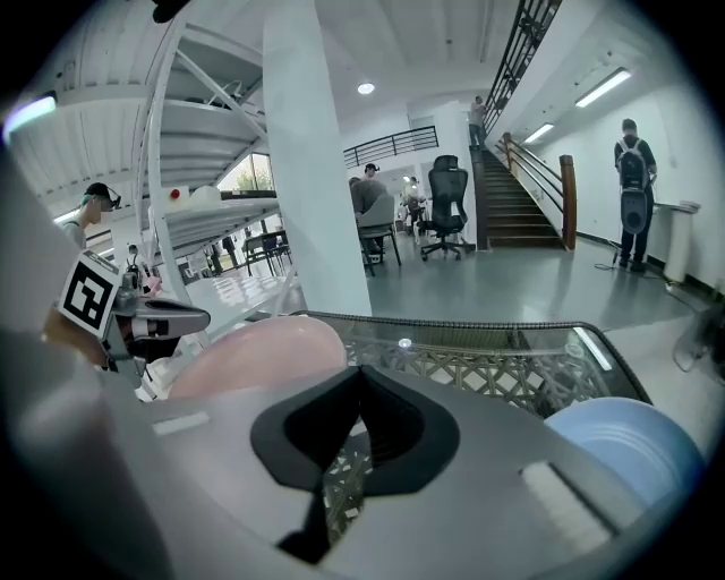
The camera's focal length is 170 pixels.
Input: Work out how far pixel 380,307 is from the camera's viewpoint. Tell me briefly.
Output: Measured from the camera, pixel 380,307 is 1.20 m away.
Input: What's farther from the viewpoint: pixel 368,275 or pixel 219,255? Tell me briefly.
Output: As for pixel 368,275 and pixel 219,255, the farther away is pixel 219,255.
Input: Is it pixel 389,252 or pixel 482,161 that's closer to the camera? Tell me briefly.
Output: Between pixel 389,252 and pixel 482,161, the one more in the foreground is pixel 482,161.
Input: Estimate how far from the lens pixel 386,273 is. Tell me briefly.
Output: The camera sees pixel 386,273 at a depth of 1.82 m.
Input: Find the distance between pixel 484,232 and the camera. Tell me briefly.
Output: The camera is separated from pixel 484,232 by 1.92 m.
